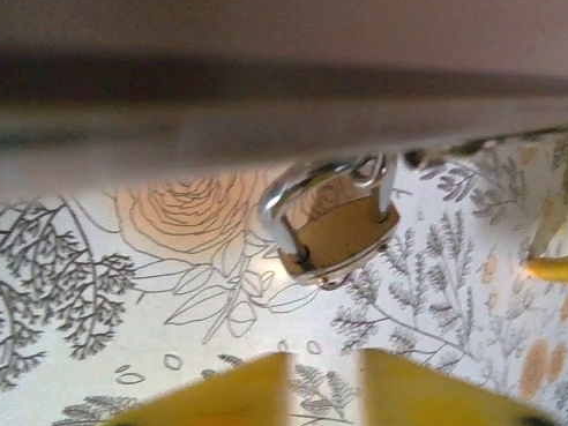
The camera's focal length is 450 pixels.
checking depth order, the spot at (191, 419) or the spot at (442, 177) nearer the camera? The spot at (191, 419).
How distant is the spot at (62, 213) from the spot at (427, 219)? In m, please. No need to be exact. ~0.13 m
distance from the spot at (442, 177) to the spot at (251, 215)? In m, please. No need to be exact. Around 0.09 m, point to point.
